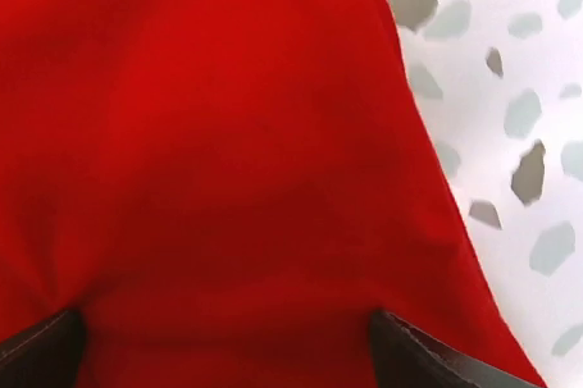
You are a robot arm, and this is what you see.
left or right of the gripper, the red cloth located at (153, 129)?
left
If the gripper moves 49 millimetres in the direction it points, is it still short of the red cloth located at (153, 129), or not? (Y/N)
N
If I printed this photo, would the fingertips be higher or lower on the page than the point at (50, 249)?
lower
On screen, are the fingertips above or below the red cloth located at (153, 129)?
below
